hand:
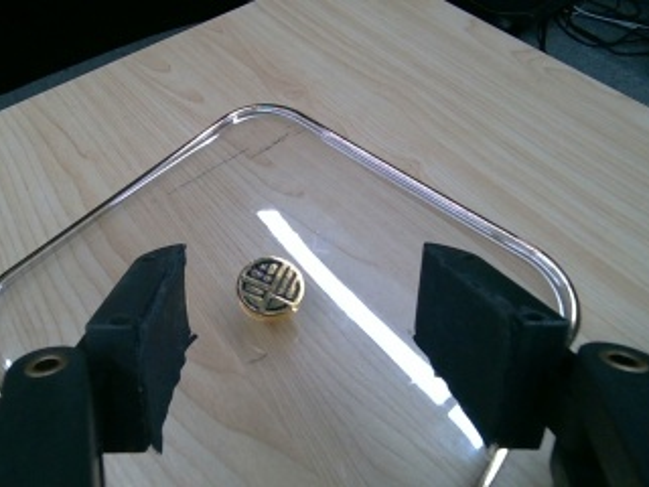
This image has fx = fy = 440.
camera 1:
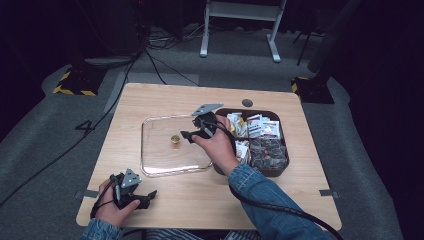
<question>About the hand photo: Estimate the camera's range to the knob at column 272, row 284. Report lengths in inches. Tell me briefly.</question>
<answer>The depth is 8.4in.</answer>
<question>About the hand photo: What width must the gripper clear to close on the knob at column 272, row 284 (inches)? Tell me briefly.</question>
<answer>About 1.3in across.</answer>
